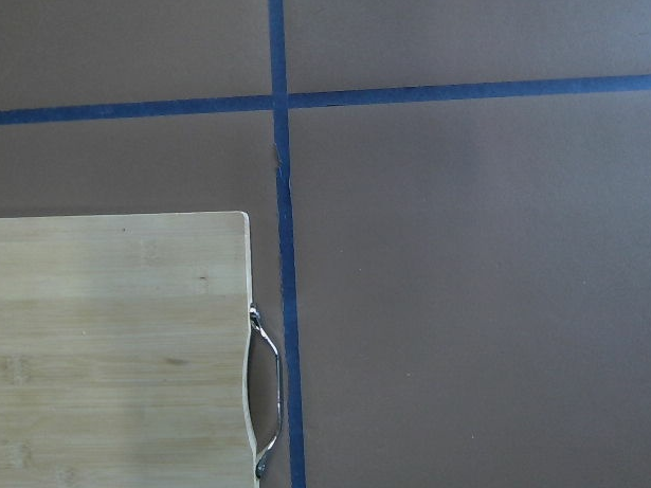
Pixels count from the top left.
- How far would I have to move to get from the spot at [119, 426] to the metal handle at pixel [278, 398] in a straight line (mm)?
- 109 millimetres.
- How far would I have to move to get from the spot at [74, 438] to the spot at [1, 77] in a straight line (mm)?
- 255 millimetres.
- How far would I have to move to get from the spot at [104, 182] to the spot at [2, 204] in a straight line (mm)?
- 73 millimetres.
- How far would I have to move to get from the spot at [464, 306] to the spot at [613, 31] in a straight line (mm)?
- 215 millimetres.
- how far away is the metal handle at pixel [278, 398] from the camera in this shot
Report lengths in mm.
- 339 millimetres.
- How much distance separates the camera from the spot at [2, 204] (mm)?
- 342 millimetres.
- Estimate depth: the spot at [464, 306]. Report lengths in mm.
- 338 millimetres.
